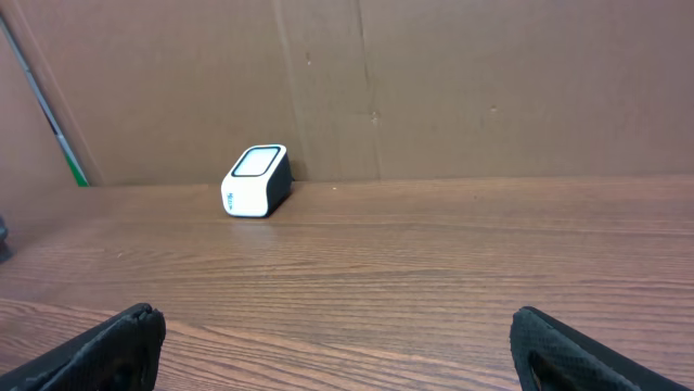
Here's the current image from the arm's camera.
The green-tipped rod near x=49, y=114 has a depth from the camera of 89.3 cm.
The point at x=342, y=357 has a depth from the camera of 31.3 cm.
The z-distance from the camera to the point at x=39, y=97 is 87.5 cm.
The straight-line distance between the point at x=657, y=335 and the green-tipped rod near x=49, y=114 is 122.3 cm.
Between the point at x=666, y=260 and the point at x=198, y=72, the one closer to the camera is the point at x=666, y=260.
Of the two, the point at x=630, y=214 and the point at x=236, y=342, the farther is the point at x=630, y=214.
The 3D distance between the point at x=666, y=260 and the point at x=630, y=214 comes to 9.4 cm.
